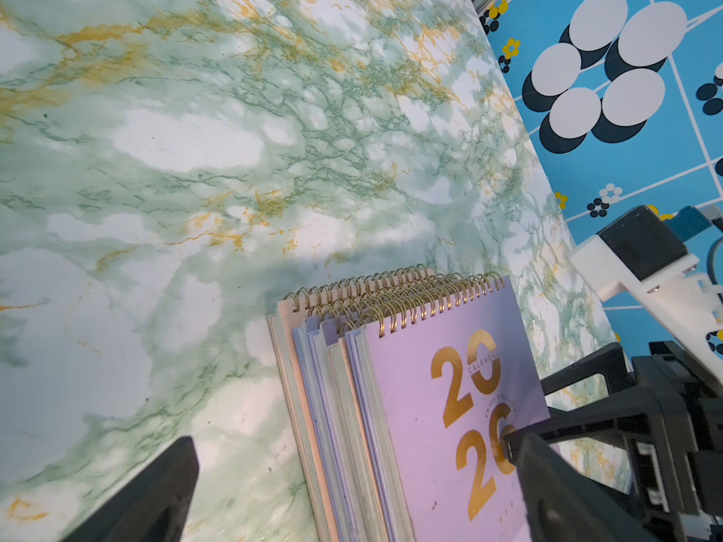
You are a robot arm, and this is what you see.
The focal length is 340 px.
Pixel (491,83) appears at a camera distance of 548 millimetres.
The Euclidean distance from pixel (491,83) to pixel (232,358) measures 566 millimetres.
Relative to the camera, pixel (720,491) sits at a depth of 152 millimetres.
Between pixel (284,339) and pixel (127,308), the one more in the foreground is pixel (127,308).
Seen from the camera, pixel (232,358) lies at a depth of 183 millimetres.
